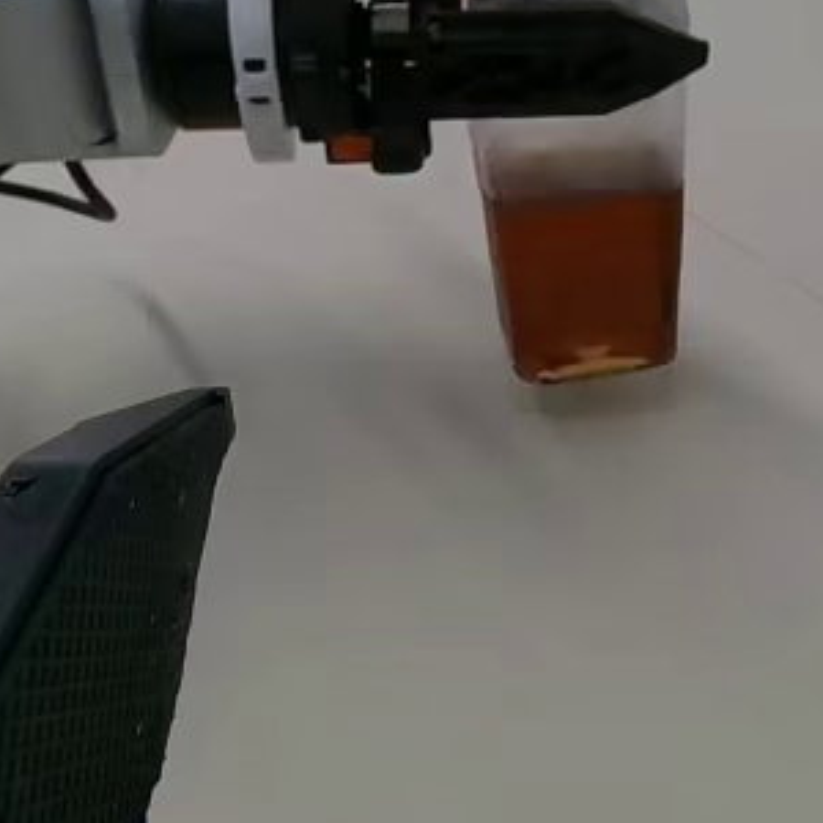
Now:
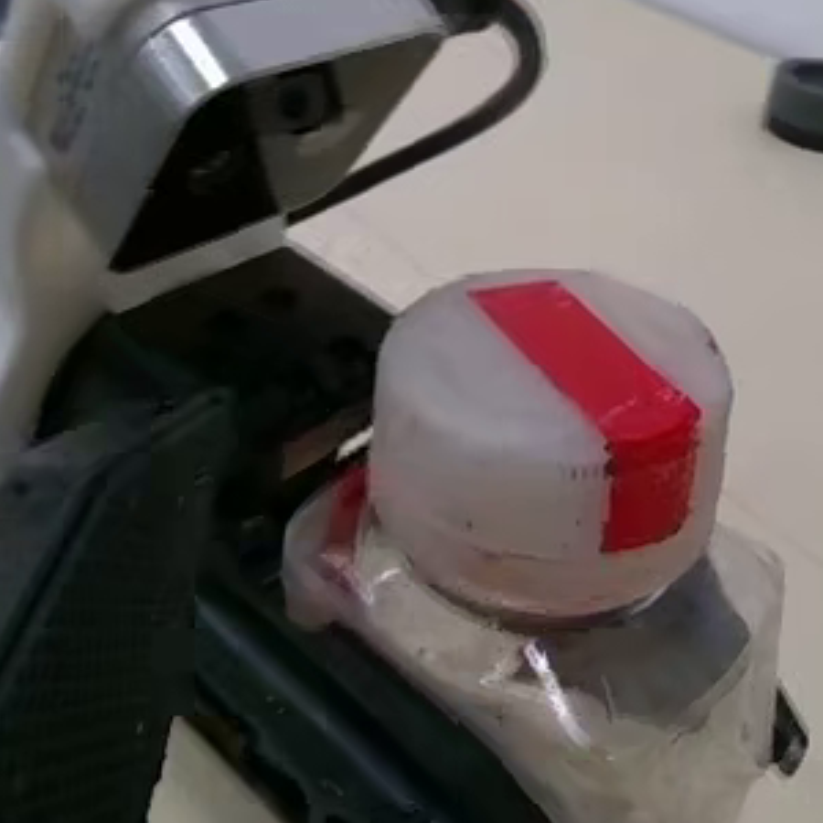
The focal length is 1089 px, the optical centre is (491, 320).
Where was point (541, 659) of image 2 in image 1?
moved
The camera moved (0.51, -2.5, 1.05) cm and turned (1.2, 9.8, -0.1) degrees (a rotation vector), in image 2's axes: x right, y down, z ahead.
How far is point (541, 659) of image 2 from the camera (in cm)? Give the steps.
Same point in image 1: it moved, so can't triangulate
Depth ≈ 10.9 cm
